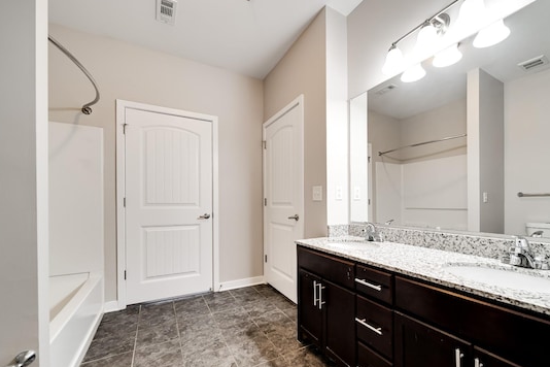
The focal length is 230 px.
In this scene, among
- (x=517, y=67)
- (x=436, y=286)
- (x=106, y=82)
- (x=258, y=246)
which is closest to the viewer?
(x=436, y=286)

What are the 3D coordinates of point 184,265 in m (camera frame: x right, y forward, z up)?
(-0.97, 2.62, -0.92)

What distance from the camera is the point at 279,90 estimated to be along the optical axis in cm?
272

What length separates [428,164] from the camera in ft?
4.87

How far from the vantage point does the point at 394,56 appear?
161 cm

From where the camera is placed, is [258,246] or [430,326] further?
[258,246]

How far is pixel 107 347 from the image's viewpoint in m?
1.73

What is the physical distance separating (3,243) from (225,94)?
8.06ft

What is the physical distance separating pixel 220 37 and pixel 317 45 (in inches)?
38.9

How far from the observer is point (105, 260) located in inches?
92.0

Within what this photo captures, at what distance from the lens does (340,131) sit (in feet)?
6.59

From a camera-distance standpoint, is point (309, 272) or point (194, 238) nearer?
point (309, 272)

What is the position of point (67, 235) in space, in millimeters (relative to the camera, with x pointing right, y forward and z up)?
(-1829, 2217, -476)

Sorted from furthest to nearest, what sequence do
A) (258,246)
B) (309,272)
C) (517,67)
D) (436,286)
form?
(258,246) > (309,272) > (517,67) > (436,286)

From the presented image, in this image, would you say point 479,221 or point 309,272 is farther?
point 309,272

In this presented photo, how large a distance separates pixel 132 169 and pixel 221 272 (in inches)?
58.0

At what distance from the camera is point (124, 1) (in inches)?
81.7

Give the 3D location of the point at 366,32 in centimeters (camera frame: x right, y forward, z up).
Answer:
(76, 192, 122)

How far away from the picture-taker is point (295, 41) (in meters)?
2.45

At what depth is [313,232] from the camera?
2052 mm

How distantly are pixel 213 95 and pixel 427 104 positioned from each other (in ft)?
7.47

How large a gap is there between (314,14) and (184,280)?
9.61 ft

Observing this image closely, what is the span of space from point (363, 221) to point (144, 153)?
7.44 feet
